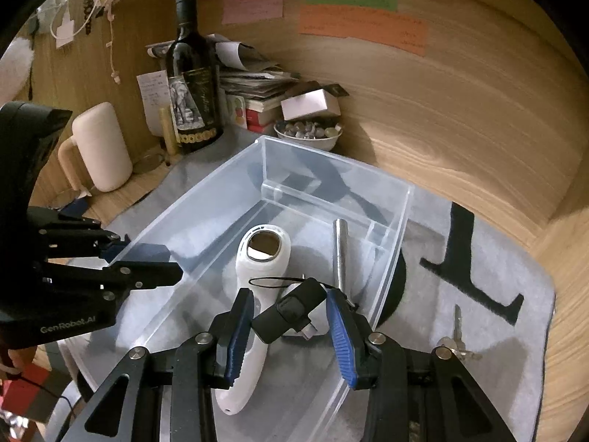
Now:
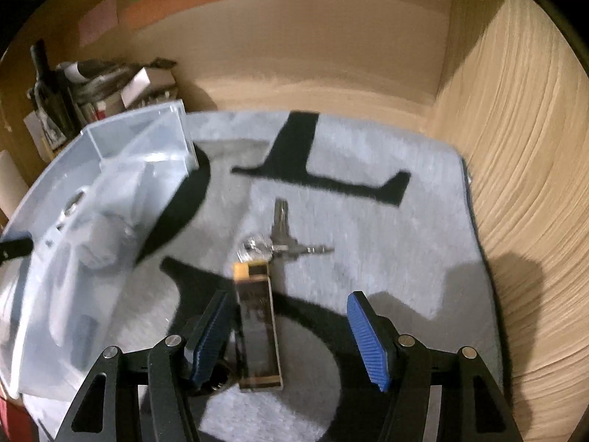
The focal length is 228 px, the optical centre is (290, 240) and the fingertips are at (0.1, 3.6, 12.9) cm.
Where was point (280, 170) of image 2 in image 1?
[454, 273]
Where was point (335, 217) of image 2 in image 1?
[484, 330]
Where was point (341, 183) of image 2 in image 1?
[489, 299]
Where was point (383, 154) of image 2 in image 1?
[513, 277]
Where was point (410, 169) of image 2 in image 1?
[524, 294]
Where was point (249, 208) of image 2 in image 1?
[438, 309]
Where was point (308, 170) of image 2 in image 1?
[472, 280]
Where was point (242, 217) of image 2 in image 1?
[434, 317]
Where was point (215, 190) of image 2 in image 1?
[412, 282]
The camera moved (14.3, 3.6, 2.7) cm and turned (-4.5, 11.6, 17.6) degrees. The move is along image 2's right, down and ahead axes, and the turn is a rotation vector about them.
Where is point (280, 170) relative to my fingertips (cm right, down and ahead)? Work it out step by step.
Match in image 1: (454, 273)
Lens distortion: too large to triangulate
Estimated depth ~ 19.9 cm
Right of the camera ~ -0.9 cm
Down from the camera ~ -6.4 cm
From the fingertips = (right, down, depth) - fingertips = (-0.9, -6.4, 19.9) - (0.1, 3.6, 12.9) = (-1.0, -10.0, 7.0) cm
Between the fingers? no
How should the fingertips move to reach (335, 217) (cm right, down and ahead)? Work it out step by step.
Match in image 1: (484, 330)
Lens distortion: too large to triangulate
Estimated depth ~ 16.7 cm
Right of the camera = (x - centre x) * depth / focal length = (335 - 290) * 16.7 / 228 = 3.3 cm
Down from the camera = (y - centre y) * depth / focal length = (217 - 240) * 16.7 / 228 = -1.7 cm
From the fingertips = (right, down, depth) - fingertips = (3.3, -1.7, 16.7) - (0.1, 3.6, 12.9) = (3.2, -5.3, 3.8) cm
Between the fingers? no
